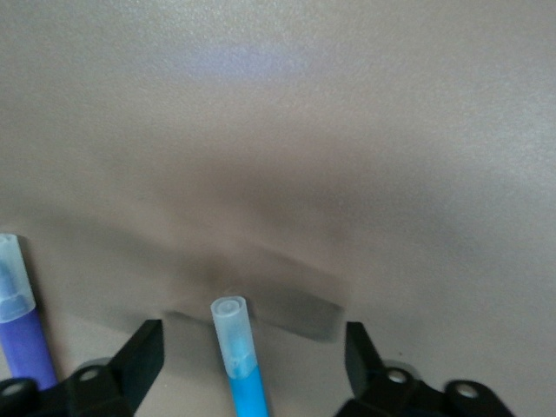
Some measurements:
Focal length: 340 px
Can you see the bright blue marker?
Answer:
Yes
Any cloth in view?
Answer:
No
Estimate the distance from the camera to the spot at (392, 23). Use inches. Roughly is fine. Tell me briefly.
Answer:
I'd say 5 inches.
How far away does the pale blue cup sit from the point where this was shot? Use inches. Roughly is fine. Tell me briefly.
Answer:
I don't see a pale blue cup.
